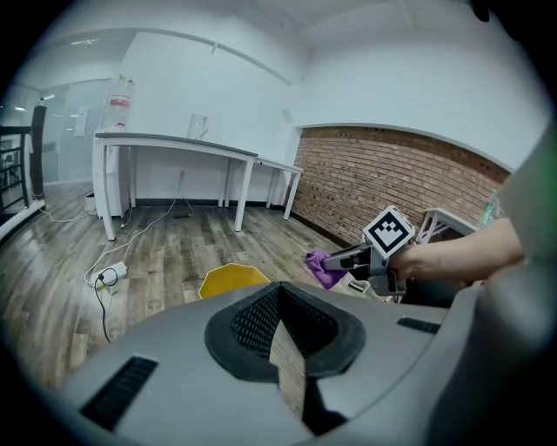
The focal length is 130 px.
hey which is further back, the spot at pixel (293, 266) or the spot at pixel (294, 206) the spot at pixel (294, 206)
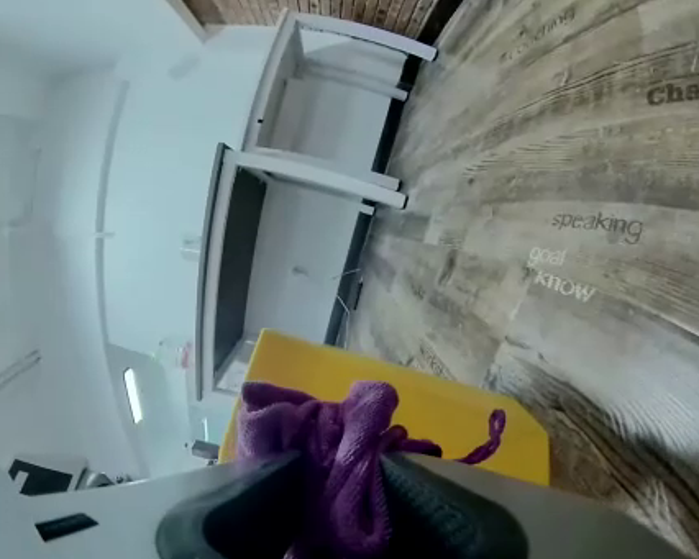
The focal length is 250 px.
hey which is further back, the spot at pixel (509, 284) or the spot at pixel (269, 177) the spot at pixel (269, 177)
